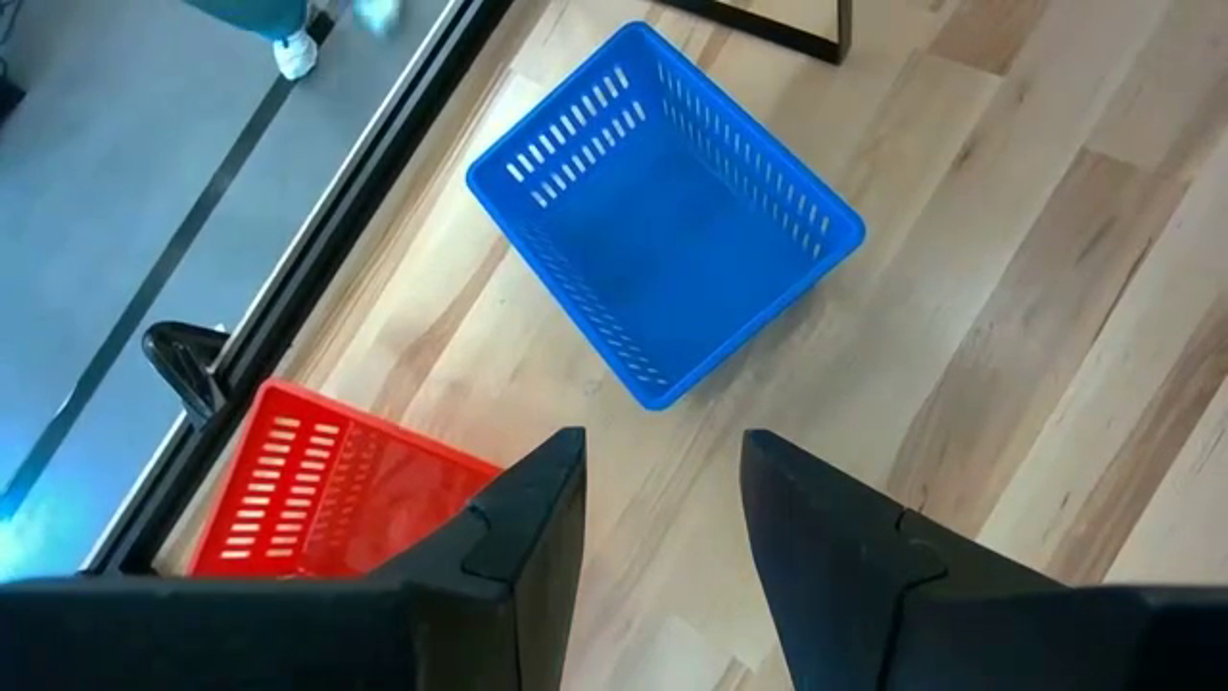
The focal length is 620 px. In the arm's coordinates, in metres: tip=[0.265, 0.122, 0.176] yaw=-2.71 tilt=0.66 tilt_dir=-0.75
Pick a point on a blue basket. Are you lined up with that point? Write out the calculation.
Blue basket: at (676, 227)
Spot straight below the gripper: (761, 492)
Gap right in the picture ≈ -0.035 m
Gap up in the picture ≈ 0.135 m
Picture right, in the arm's axes = (cos(yaw), sin(yaw)) = (cos(-2.71), sin(-2.71)) = (-0.908, -0.418)
Picture up, in the arm's axes = (-sin(yaw), cos(yaw)) = (0.418, -0.908)
Move = gap right × picture right + gap up × picture up = -0.035 × (-0.908, -0.418) + 0.135 × (0.418, -0.908) = (0.088, -0.108) m
New position = tip + move = (0.265, 0.122) + (0.088, -0.108) = (0.353, 0.014) m
Length of the move = √(0.088² + (-0.108)²) = 0.139 m
Lined up (within 0.02 m)? 0.139 ≥ 0.02, so no
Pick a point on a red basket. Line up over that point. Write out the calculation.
Red basket: at (348, 486)
Spot straight below the gripper: (761, 492)
Gap right in the picture ≈ -0.227 m
Gap up in the picture ≈ 0.007 m
Picture right, in the arm's axes = (cos(yaw), sin(yaw)) = (cos(-2.71), sin(-2.71)) = (-0.908, -0.418)
Picture up, in the arm's axes = (-sin(yaw), cos(yaw)) = (0.418, -0.908)
Move = gap right × picture right + gap up × picture up = -0.227 × (-0.908, -0.418) + 0.007 × (0.418, -0.908) = (0.209, 0.089) m
New position = tip + move = (0.265, 0.122) + (0.209, 0.089) = (0.474, 0.211) m
Length of the move = √(0.209² + 0.089²) = 0.227 m
Lined up before moving (within 0.02 m)? 0.227 ≥ 0.02, so no
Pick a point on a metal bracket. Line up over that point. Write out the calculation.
Metal bracket: at (826, 48)
Spot straight below the gripper: (761, 492)
Gap right in the picture ≈ 0.048 m
Gap up in the picture ≈ 0.223 m
Picture right, in the arm's axes = (cos(yaw), sin(yaw)) = (cos(-2.71), sin(-2.71)) = (-0.908, -0.418)
Picture up, in the arm's axes = (-sin(yaw), cos(yaw)) = (0.418, -0.908)
Move = gap right × picture right + gap up × picture up = 0.048 × (-0.908, -0.418) + 0.223 × (0.418, -0.908) = (0.050, -0.223) m
New position = tip + move = (0.265, 0.122) + (0.050, -0.223) = (0.315, -0.101) m
Length of the move = √(0.050² + (-0.223)²) = 0.229 m
Lined up before moving (within 0.02 m)? 0.229 ≥ 0.02, so no
